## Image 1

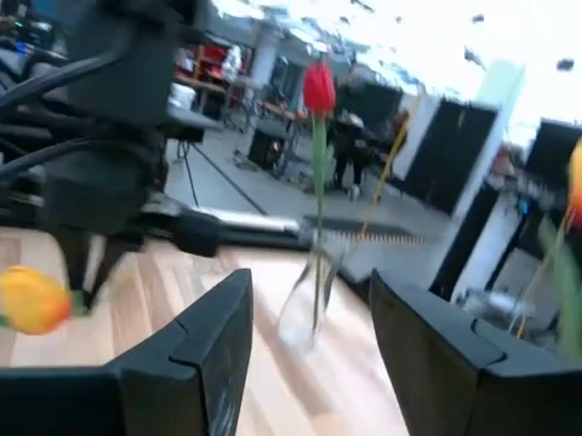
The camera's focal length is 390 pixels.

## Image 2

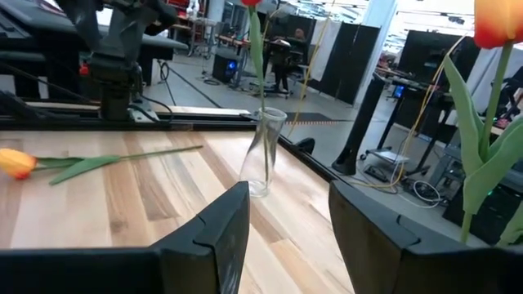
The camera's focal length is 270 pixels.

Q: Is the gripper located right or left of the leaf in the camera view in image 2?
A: Right.
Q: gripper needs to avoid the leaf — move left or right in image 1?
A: Left.
